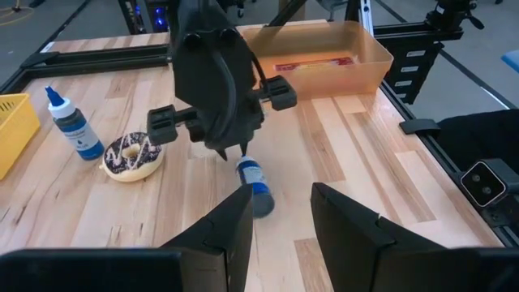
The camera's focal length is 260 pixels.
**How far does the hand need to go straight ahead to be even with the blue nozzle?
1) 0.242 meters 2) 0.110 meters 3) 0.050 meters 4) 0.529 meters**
1) 0.242 meters

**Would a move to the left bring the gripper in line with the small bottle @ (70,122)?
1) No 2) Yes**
2) Yes

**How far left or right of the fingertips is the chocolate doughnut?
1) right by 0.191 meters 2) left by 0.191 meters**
2) left by 0.191 meters

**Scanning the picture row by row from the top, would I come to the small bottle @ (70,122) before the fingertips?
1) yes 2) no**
1) yes

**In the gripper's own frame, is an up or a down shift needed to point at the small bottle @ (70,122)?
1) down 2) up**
1) down

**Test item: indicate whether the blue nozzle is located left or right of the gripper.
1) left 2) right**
1) left

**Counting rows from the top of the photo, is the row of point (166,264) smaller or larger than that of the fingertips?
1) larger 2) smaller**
1) larger

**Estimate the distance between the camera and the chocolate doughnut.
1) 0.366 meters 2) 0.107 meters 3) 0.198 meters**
1) 0.366 meters

